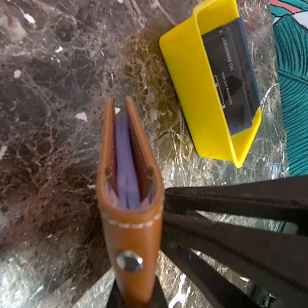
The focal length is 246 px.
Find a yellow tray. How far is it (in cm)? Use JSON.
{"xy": [187, 80], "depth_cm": 20.4}
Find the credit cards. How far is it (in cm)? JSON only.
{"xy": [233, 75], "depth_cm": 21.6}
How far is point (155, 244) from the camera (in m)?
0.064
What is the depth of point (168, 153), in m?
0.212
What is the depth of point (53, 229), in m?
0.132
